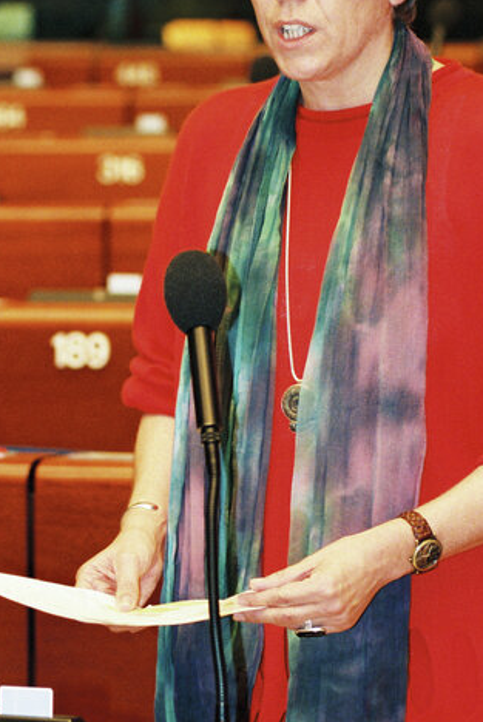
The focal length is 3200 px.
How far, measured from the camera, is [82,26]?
60.1 ft

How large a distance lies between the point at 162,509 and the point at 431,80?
0.46 meters

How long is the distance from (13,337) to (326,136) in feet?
7.35

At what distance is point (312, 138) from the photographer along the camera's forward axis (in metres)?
2.97

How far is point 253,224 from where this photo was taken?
289 centimetres

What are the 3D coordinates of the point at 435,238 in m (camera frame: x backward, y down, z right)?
(-2.74, -0.11, 0.17)

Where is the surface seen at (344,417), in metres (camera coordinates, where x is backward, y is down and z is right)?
(-2.68, 0.05, 0.09)

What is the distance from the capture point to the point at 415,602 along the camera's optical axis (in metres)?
2.73

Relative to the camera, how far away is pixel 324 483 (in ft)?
8.75

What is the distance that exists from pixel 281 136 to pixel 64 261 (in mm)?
3897

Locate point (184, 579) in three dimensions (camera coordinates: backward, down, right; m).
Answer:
(-2.77, 0.19, -0.05)

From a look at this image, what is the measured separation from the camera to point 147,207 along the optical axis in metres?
7.02

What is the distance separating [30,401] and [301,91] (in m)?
2.25

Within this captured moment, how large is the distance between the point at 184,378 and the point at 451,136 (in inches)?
12.4

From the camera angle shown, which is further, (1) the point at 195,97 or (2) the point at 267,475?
(1) the point at 195,97

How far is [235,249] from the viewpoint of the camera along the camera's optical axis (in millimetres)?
2900

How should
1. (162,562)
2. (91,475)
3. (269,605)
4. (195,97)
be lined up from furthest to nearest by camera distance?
(195,97), (91,475), (162,562), (269,605)

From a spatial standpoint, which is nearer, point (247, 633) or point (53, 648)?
point (247, 633)

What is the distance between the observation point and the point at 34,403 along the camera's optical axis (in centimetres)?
517

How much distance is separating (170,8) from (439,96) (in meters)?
16.1

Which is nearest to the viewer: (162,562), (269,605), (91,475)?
(269,605)

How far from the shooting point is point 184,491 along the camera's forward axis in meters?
2.79
